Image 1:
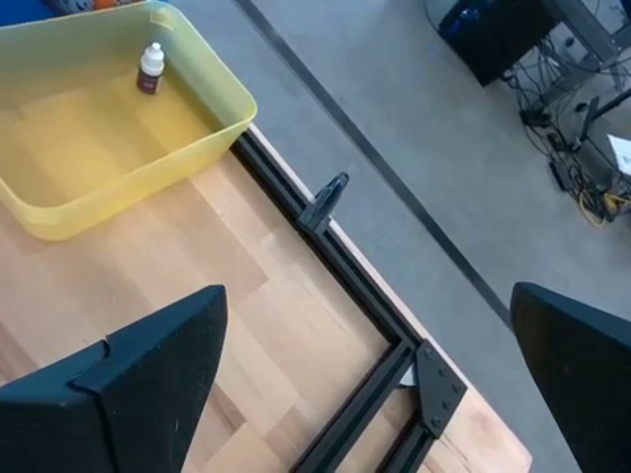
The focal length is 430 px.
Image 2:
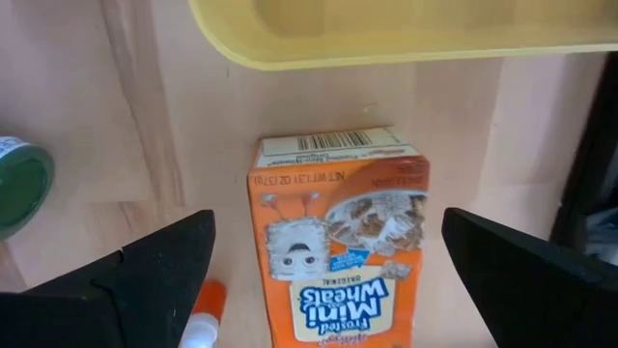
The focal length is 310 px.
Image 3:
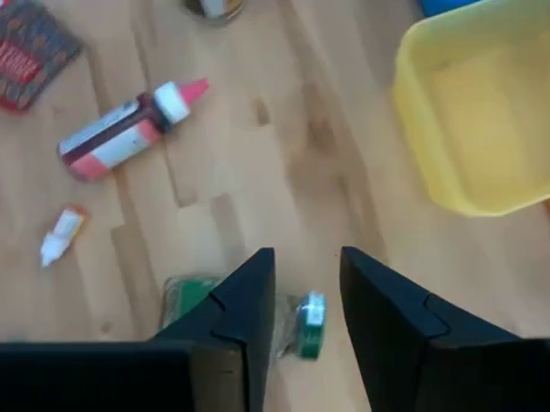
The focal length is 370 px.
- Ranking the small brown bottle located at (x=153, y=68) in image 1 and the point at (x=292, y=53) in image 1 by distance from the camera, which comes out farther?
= point at (x=292, y=53) in image 1
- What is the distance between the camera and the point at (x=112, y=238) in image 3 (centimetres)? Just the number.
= 29.0
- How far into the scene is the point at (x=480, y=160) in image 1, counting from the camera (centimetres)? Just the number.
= 205.7
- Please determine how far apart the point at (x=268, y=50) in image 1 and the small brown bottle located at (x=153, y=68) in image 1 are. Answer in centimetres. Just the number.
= 151.1
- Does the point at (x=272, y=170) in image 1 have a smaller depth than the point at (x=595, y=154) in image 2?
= no
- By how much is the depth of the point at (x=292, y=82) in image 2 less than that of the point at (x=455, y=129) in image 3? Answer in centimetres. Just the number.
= 13.1
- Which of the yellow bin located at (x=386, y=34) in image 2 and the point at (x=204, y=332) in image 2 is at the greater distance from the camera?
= point at (x=204, y=332) in image 2
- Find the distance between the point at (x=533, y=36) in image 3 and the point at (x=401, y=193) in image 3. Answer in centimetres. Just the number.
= 16.1
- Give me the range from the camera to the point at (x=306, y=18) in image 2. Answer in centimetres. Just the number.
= 14.0
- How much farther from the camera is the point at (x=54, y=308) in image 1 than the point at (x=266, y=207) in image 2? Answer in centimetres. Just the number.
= 15.3
